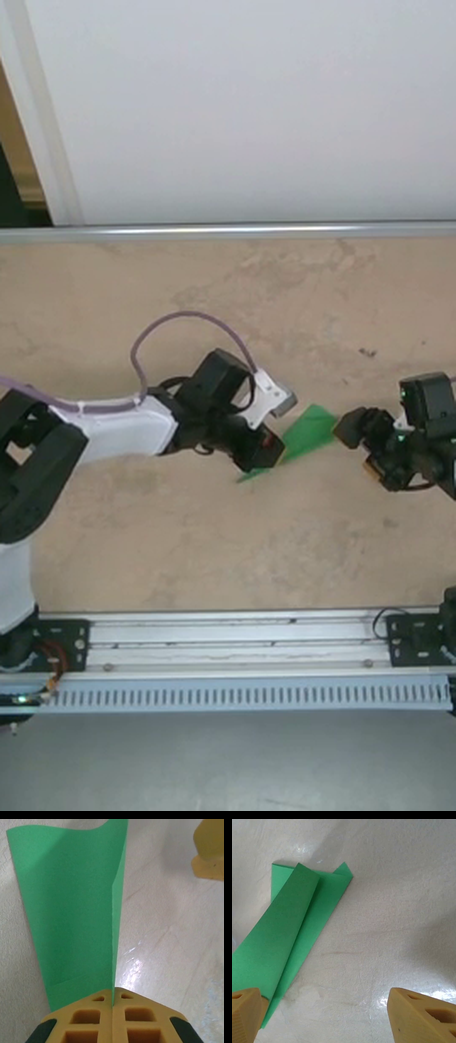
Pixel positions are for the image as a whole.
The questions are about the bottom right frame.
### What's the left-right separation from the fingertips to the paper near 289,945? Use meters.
0.028 meters to the left

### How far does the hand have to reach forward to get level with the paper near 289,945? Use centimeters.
approx. 5.3 centimeters

